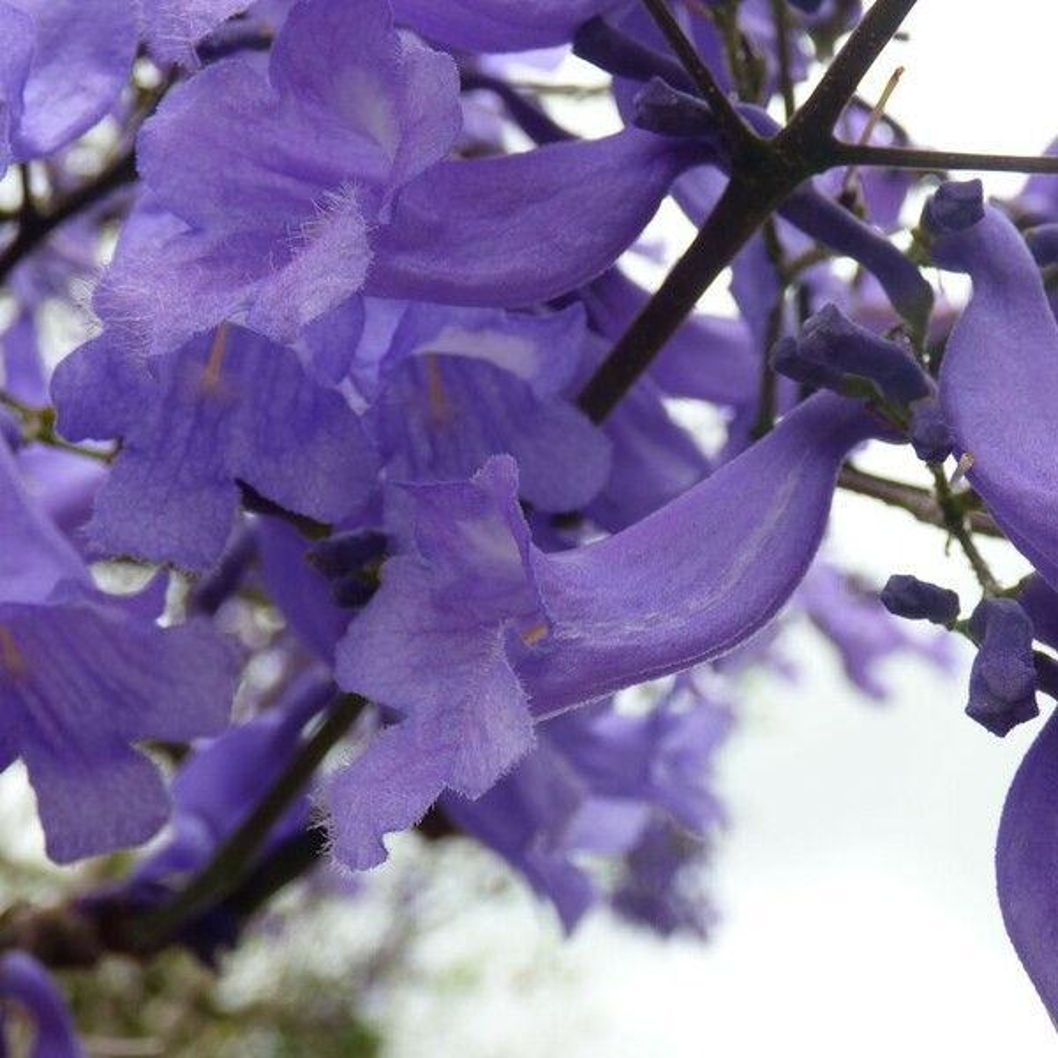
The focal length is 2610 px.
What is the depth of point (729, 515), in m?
0.18
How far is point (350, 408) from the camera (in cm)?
19.3
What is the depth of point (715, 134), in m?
0.18
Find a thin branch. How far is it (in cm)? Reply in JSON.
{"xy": [245, 834], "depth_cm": 25.3}
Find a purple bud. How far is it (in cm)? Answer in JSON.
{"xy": [850, 358], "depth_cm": 17.6}
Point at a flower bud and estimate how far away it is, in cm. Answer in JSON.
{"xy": [919, 600], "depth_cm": 17.4}
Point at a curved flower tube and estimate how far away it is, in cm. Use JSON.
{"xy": [566, 612], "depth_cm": 17.0}
